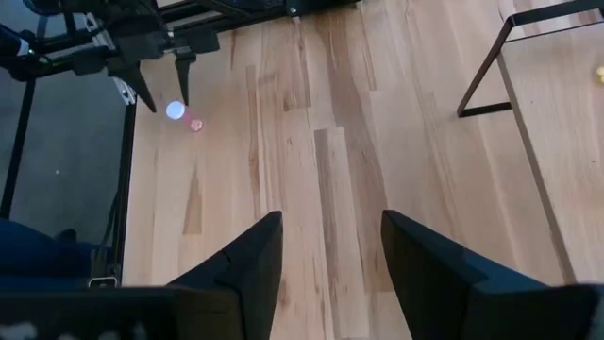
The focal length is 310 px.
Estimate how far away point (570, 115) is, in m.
0.25
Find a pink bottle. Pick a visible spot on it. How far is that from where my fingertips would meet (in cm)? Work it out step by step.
Where the fingertips would meet: pixel (337, 222), depth ≈ 10.9 cm
Pink bottle: pixel (176, 111), depth ≈ 44.3 cm
Forward = object depth − fingertip depth = 44.3 − 10.9 = 33.4 cm
Right of the fingertips ≈ -20.2 cm
Down from the fingertips ≈ -10.3 cm
Straight-line distance = √(forward² + right² + down²) = √(33.4² + (-20.2)² + (-10.3)²) = 40.4 cm
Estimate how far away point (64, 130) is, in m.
1.67
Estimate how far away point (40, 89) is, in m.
1.80
